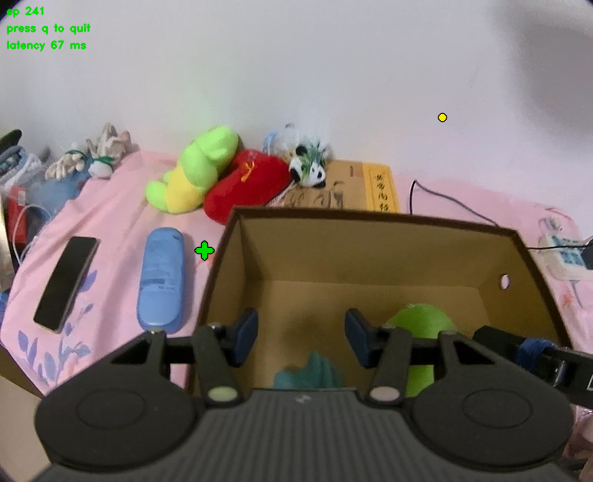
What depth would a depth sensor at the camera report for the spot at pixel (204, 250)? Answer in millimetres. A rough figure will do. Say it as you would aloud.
three hundred seventy-one millimetres

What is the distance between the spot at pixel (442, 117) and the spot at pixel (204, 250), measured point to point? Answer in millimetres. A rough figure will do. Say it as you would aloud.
four hundred sixty millimetres

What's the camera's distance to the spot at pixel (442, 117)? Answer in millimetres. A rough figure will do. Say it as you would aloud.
four hundred sixteen millimetres

